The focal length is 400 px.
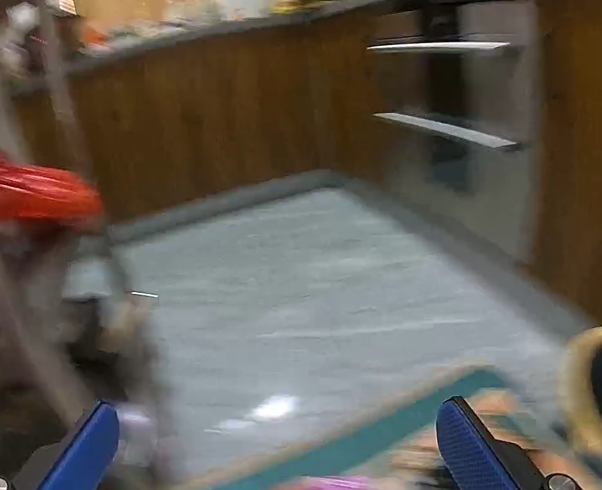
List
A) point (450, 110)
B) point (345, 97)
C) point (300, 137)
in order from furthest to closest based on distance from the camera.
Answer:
1. point (300, 137)
2. point (345, 97)
3. point (450, 110)

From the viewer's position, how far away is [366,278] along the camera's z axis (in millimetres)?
1097

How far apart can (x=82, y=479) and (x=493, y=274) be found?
102.3 cm

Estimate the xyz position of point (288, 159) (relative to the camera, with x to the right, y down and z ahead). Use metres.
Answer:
(-0.052, -0.365, 1.669)

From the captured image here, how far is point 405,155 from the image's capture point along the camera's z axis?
117.7 centimetres

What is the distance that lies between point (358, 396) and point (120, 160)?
4.025 ft

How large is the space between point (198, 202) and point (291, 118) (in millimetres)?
521

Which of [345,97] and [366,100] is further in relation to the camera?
[345,97]

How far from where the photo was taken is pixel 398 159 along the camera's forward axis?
1.228m

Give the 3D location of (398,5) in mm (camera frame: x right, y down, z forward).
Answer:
(280, -677, 944)

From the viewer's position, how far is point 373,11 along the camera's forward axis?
3.454 ft

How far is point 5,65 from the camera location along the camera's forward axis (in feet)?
3.590

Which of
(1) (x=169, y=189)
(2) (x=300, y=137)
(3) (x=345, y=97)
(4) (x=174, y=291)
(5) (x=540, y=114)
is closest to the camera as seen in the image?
(5) (x=540, y=114)

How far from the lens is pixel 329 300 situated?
3.371ft

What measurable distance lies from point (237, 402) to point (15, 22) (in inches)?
66.77

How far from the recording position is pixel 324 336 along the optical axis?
0.898m

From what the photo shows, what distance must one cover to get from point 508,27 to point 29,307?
892 mm

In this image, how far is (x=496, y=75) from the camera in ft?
2.399

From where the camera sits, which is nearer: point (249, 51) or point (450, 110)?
point (450, 110)

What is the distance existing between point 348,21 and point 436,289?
915 millimetres

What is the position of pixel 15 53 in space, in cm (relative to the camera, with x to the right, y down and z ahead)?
(-111.5, -82.5, 116.0)

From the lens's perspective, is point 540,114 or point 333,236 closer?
point 540,114

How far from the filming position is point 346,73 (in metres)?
1.336
